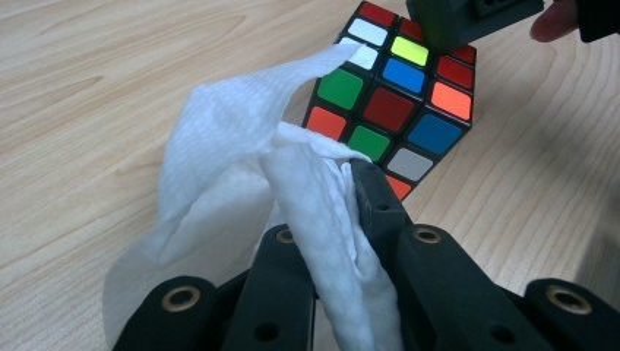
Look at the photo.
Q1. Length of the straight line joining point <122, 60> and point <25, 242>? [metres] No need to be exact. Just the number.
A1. 0.10

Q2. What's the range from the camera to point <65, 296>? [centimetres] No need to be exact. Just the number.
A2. 11

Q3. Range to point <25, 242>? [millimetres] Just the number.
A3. 118

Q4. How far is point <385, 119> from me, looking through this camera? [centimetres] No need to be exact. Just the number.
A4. 10

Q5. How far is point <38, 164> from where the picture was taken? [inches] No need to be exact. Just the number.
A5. 5

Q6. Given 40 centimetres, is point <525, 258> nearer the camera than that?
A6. Yes

